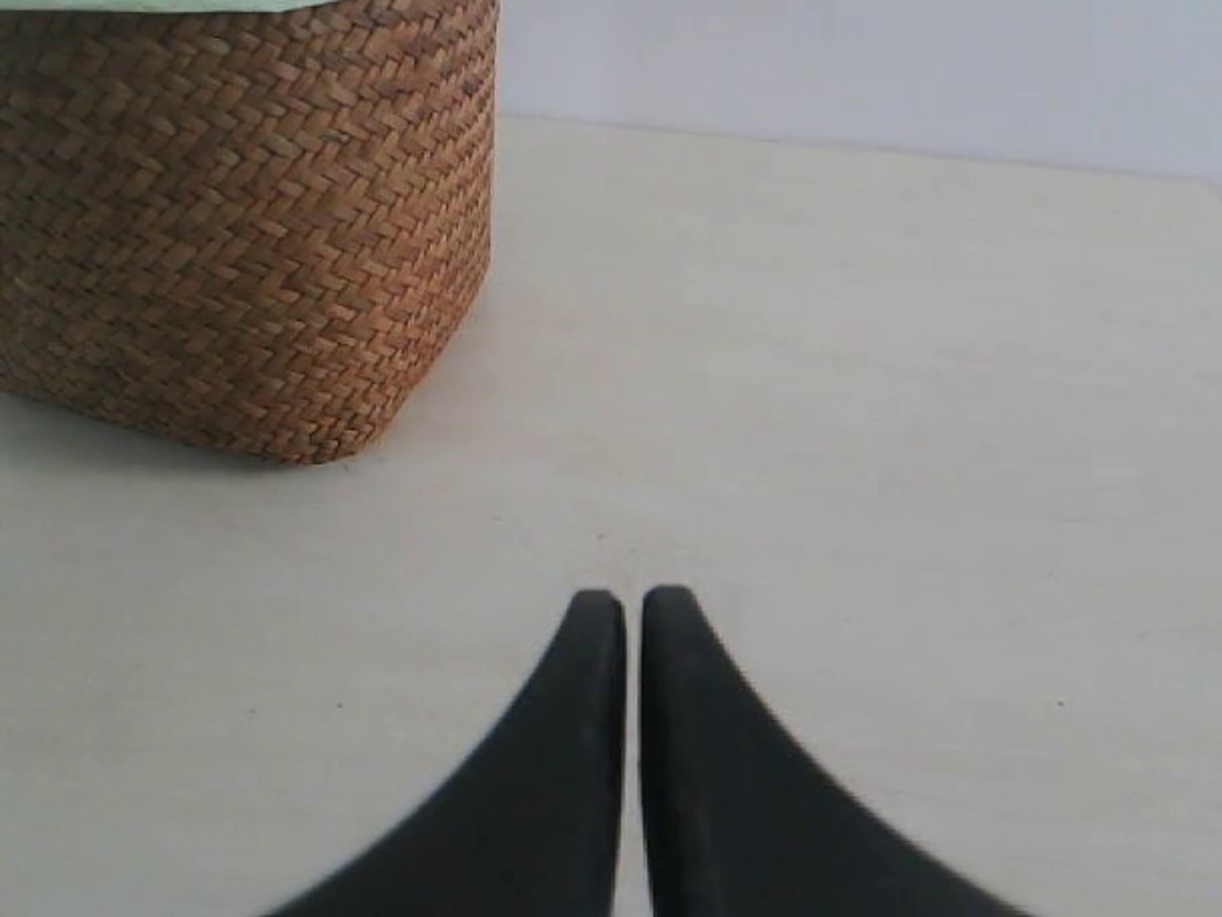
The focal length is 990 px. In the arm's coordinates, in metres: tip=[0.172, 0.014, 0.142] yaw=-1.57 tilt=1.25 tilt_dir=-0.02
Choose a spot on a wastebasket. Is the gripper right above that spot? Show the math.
Wastebasket: pixel (242, 214)
Where the gripper would land: below the image
Error right in the image: about -0.114 m
Error up in the image: about 0.193 m
Image right, in the arm's axes = (cos(yaw), sin(yaw)) = (cos(-1.57), sin(-1.57)) = (0.001, -1.000)
Image up, in the arm's axes = (-sin(yaw), cos(yaw)) = (1.000, 0.001)
Move = error right * image right + error up * image up = -0.114 * (0.001, -1.000) + 0.193 * (1.000, 0.001) = (0.193, 0.114) m
Goal = tip + move = (0.172, 0.014) + (0.193, 0.114) = (0.365, 0.128) m
Length of the move = sqrt(0.193^2 + 0.114^2) = 0.224 m
Lined up (within 0.02 m)? 0.224 >= 0.02, so no
